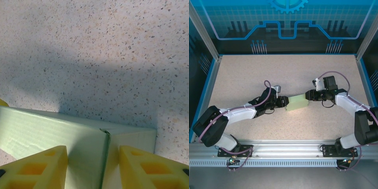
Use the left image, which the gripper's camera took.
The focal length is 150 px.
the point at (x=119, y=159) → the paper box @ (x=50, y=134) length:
51 millimeters
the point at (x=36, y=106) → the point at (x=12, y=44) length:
199 millimeters
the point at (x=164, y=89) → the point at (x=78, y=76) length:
125 millimeters
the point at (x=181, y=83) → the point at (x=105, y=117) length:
94 millimeters
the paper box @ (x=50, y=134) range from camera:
110 millimeters
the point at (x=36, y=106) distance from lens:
291 millimeters
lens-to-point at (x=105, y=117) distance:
200 millimeters
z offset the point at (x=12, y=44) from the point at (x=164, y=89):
217 millimeters
